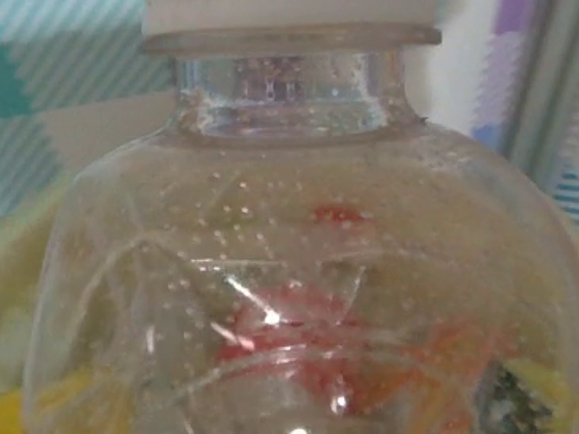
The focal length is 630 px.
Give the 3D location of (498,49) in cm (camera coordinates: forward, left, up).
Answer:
(42.0, -14.4, 11.5)

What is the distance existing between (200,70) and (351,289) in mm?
36

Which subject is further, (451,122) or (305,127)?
(451,122)

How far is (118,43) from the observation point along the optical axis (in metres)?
0.36

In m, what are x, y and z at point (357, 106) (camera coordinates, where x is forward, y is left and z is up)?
(0.085, -0.009, 0.015)

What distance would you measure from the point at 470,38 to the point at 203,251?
0.38 metres

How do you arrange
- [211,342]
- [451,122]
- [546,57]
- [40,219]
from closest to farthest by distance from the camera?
[211,342], [40,219], [546,57], [451,122]

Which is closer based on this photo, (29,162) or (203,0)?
(203,0)

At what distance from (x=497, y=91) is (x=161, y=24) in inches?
16.10

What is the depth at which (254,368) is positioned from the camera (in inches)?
2.67

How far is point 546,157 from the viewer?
465mm

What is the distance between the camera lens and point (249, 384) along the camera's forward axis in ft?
0.22

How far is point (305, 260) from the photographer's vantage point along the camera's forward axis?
7.2 centimetres

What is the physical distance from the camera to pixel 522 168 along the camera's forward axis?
48.0cm

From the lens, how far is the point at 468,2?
0.38m

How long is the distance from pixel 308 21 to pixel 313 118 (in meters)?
0.01

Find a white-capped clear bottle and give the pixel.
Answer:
(299, 306)

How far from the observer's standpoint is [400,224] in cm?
7.5
